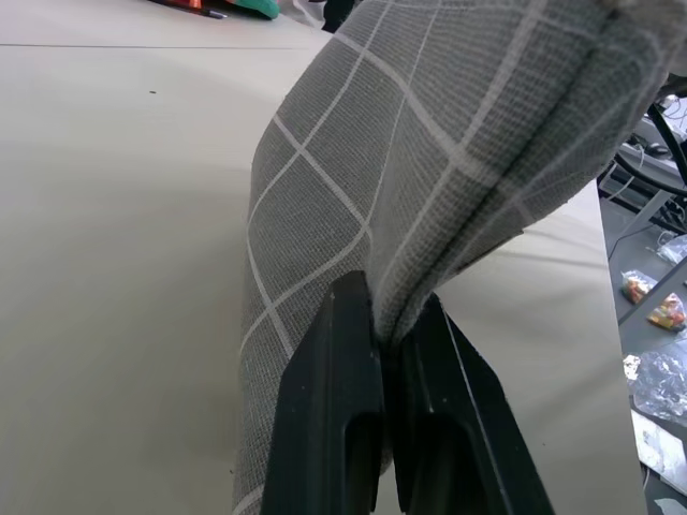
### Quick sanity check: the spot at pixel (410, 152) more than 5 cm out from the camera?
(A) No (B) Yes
(B)

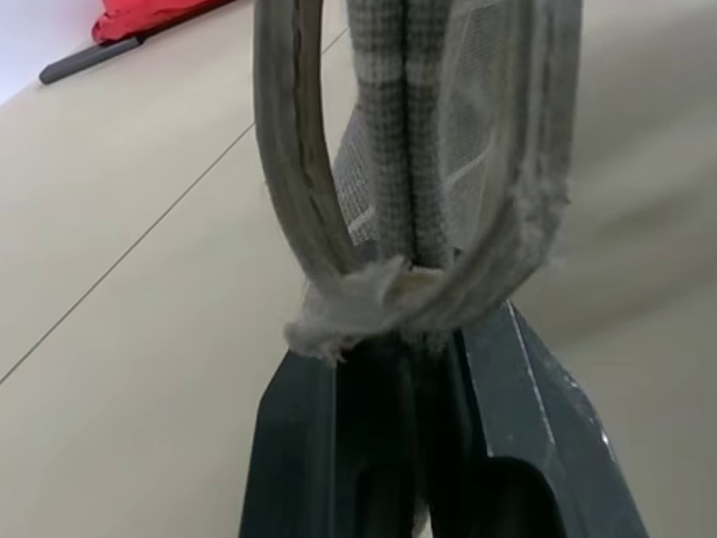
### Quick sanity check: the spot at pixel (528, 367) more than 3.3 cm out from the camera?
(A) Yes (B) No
(A)

